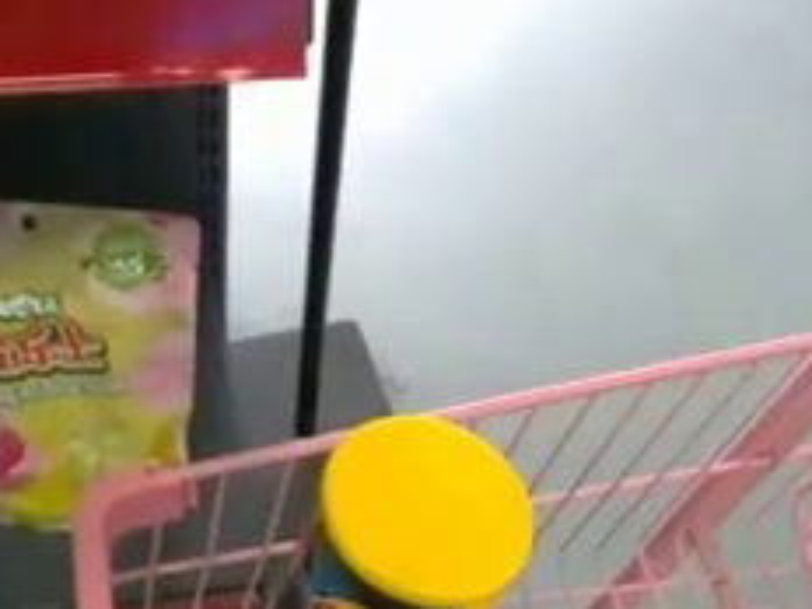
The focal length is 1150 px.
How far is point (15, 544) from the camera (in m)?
0.670
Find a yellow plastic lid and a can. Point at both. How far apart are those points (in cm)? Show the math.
Yellow plastic lid: at (425, 498), depth ≈ 34.7 cm
Can: at (411, 565), depth ≈ 33.7 cm
Gap across the image ≈ 2.0 cm
Depth gap = 34.7 - 33.7 = 1.0 cm
Straight-line distance = √(gap across the image² + depth gap²) = √(2.0² + 1.0²) = 2.2 cm
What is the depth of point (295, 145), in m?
1.662
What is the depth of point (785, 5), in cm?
191.8
